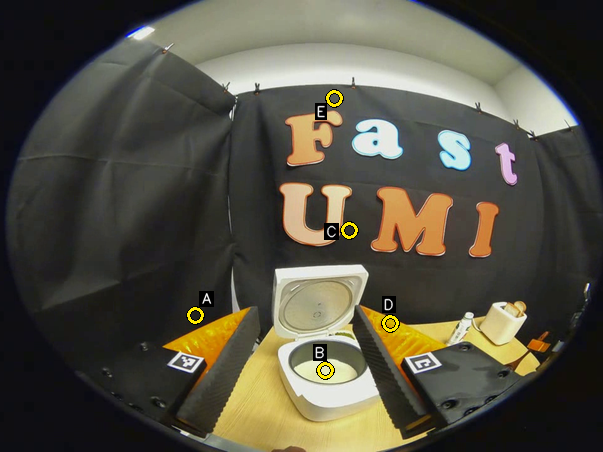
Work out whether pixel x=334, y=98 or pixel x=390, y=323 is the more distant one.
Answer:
Pixel x=334, y=98
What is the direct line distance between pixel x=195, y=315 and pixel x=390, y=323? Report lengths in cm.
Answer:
87.2cm
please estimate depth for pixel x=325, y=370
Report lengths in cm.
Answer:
42.7cm
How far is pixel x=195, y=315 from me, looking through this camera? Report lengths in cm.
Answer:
70.3cm
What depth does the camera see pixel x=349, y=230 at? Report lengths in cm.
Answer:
82.1cm
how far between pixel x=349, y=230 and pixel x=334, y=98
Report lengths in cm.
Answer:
74.5cm
